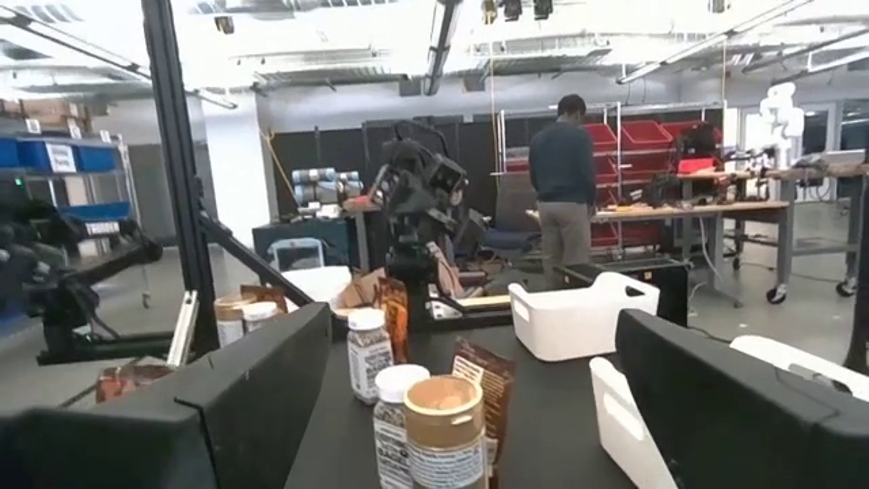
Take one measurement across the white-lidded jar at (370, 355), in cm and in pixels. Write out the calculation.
True size ~ 5.0 cm
Edges: (349, 357), (391, 354)
Size in the image = sqrt((391 - 349)**2 + (357 - 354)**2) = 42 px
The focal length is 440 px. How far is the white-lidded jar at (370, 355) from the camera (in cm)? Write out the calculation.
Distance = focal length * true size / size in the image = 440 * 5.0 / 42 = 52.4 cm
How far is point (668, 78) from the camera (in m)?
4.84
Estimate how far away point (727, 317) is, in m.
3.06
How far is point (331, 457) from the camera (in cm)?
43.8
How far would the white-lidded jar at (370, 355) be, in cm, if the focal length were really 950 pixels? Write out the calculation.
Distance = focal length * true size / size in the image = 950 * 5.0 / 42 = 113.1 cm
